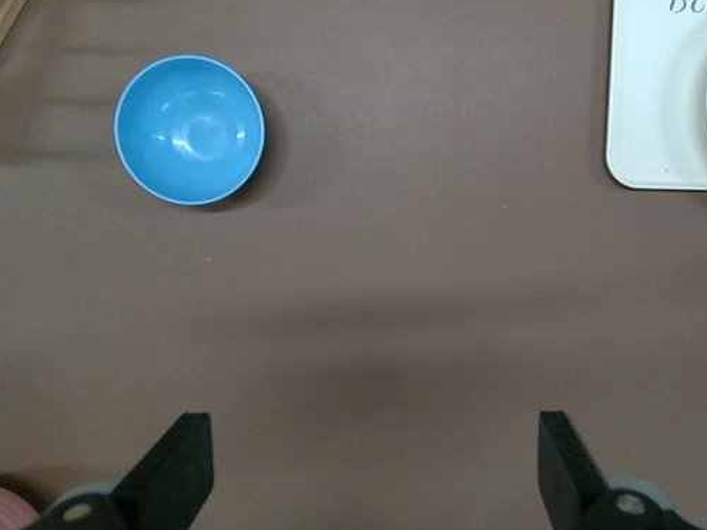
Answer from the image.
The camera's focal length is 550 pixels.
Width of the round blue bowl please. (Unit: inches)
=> 5 inches
